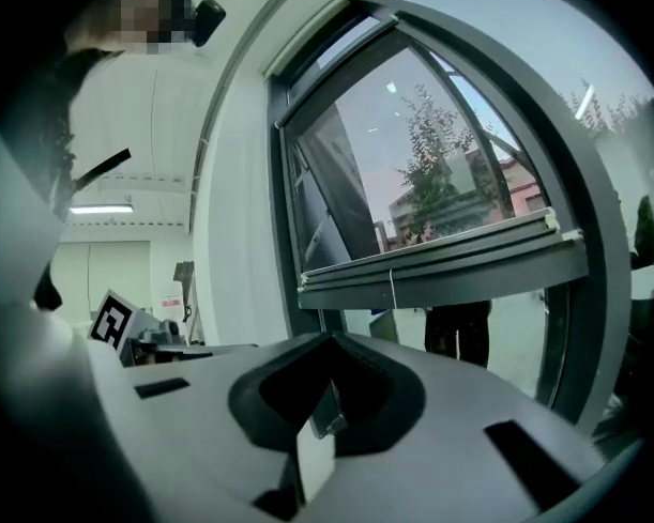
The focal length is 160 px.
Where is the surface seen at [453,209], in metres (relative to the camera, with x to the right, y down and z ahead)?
(0.247, -0.101, 0.259)

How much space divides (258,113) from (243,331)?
1.03 metres

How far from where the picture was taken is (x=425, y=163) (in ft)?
0.95

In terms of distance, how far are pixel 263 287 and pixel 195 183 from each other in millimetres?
2542

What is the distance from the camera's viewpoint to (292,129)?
2.036 feet

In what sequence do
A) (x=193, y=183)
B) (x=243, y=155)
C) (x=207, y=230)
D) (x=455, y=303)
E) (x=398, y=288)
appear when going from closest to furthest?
1. (x=455, y=303)
2. (x=398, y=288)
3. (x=207, y=230)
4. (x=243, y=155)
5. (x=193, y=183)

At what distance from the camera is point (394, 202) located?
1.157 feet

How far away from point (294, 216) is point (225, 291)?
1.160ft

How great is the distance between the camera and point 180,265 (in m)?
2.23

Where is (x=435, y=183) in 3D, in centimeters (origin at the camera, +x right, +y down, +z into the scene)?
(22.7, -16.2, 28.0)

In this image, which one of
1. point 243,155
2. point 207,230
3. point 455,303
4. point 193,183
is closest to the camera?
point 455,303

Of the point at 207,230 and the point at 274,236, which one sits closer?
the point at 207,230

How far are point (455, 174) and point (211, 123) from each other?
2103 mm

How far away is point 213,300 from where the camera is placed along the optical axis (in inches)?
16.50

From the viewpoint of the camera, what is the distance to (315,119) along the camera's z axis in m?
0.54

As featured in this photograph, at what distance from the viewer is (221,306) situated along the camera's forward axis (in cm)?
43.1

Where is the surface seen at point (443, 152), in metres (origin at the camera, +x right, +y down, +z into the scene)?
(0.247, -0.229, 0.255)

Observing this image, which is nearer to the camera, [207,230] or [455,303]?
[455,303]

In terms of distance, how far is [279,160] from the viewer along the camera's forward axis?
64.0cm

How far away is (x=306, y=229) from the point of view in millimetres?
591

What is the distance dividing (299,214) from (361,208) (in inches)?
10.59

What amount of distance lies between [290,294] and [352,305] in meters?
0.26
